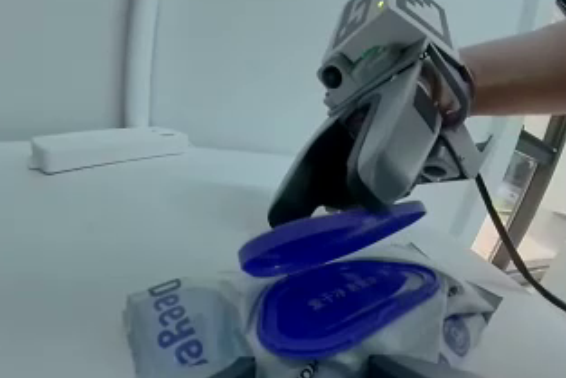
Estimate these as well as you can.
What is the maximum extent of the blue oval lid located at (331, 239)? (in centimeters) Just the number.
8.8
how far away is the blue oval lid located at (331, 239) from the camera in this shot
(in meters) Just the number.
0.115
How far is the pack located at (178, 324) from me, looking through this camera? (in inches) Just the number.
4.2
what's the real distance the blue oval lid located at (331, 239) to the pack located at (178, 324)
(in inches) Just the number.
3.0
